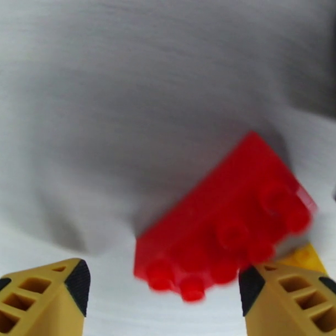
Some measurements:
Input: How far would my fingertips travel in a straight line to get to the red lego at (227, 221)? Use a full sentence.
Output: The red lego at (227, 221) is located 0.048 metres from the end effector's fingertips.
